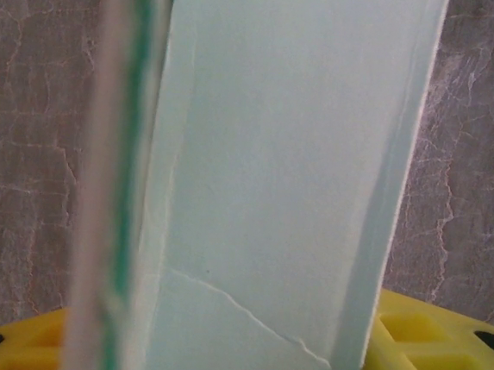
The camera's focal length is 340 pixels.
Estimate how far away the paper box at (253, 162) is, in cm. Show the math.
Actual size ~ 4.3 cm
Opposite edges: (152, 147), (404, 185)
Size in the image = sqrt((404 - 152)**2 + (185 - 147)**2) = 255 px
Distance = focal length * actual size / size in the image = 340 * 4.3 / 255 = 5.7 cm
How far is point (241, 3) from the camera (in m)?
0.057
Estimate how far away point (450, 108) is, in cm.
14.9
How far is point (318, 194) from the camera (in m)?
0.057
